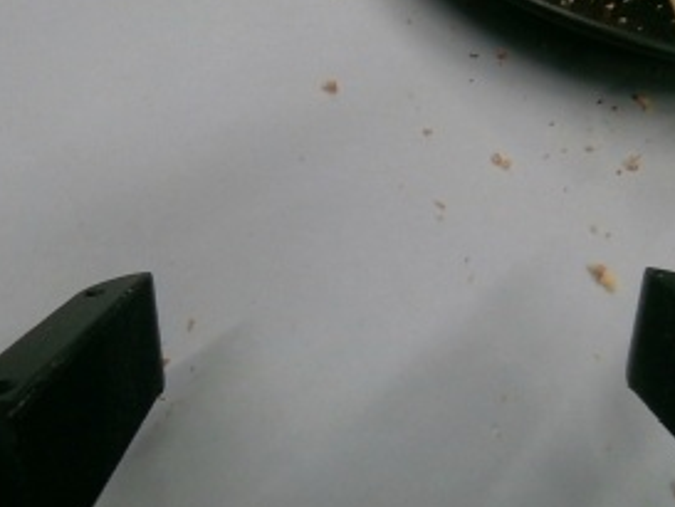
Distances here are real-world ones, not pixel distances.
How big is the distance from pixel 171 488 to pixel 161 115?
9.9 cm

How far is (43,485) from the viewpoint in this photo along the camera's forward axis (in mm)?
61

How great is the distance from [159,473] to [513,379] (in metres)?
0.075

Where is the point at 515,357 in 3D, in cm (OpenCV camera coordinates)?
(3.9, 2.3, 11.8)

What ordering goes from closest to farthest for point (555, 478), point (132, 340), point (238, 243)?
point (132, 340) → point (555, 478) → point (238, 243)

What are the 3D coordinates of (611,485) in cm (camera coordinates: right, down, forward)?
(5.4, 4.6, 10.4)

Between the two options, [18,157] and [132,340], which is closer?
[132,340]

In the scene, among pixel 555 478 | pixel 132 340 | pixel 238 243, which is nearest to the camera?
pixel 132 340

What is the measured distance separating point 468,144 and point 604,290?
0.177ft

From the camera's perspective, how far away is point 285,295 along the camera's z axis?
12.3cm

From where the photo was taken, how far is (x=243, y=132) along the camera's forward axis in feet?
0.489

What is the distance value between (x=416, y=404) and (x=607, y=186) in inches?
3.33

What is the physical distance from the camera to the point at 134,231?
129 millimetres

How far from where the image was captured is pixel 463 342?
0.119m

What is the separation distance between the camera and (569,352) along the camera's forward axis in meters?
0.119

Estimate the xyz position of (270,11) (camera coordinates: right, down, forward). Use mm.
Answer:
(-22, -81, 180)

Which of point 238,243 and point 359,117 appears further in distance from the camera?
point 359,117

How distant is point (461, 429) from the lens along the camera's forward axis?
0.109m

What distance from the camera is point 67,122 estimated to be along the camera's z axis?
0.482 ft

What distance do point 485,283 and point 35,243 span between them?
0.351 ft

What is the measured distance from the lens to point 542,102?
16.4 cm

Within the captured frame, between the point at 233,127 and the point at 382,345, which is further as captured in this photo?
the point at 233,127
